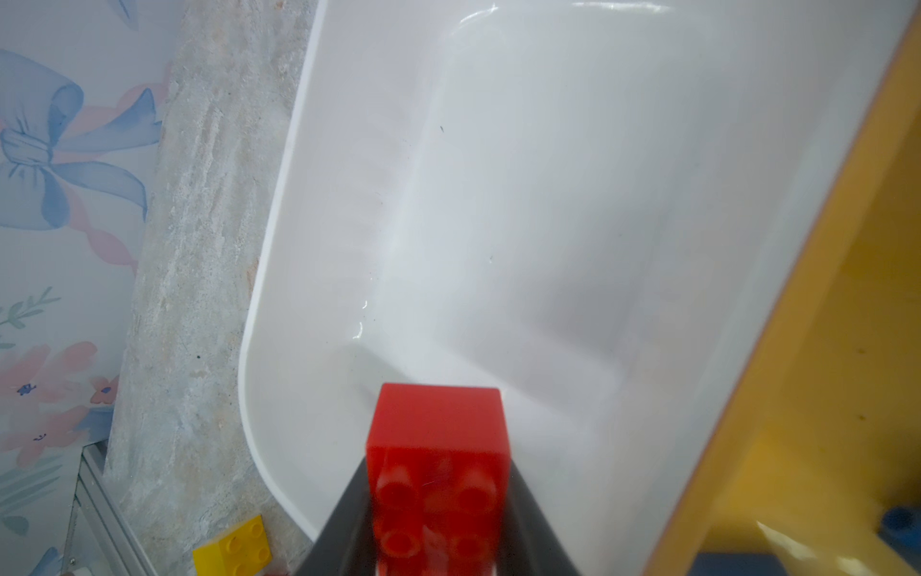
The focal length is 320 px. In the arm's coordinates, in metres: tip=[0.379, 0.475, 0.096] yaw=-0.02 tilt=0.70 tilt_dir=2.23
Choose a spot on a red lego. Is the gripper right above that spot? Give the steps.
Red lego: pixel (438, 449)
Going straight down, the gripper lands at: (433, 472)
Offset right in the image ≈ 0.015 m
Offset up in the image ≈ 0.017 m
Image right, in the arm's axes = (cos(yaw), sin(yaw)) = (cos(-0.02), sin(-0.02)) = (1.000, -0.020)
Image up, in the arm's axes = (-sin(yaw), cos(yaw)) = (0.020, 1.000)
Move = offset right × image right + offset up × image up = 0.015 × (1.000, -0.020) + 0.017 × (0.020, 1.000) = (0.015, 0.017) m
Goal = tip + move = (0.379, 0.475) + (0.015, 0.017) = (0.394, 0.492) m
Distance to move = √(0.015² + 0.017²) = 0.023 m
Lined up (within 0.02 m)? 0.023 ≥ 0.02, so no
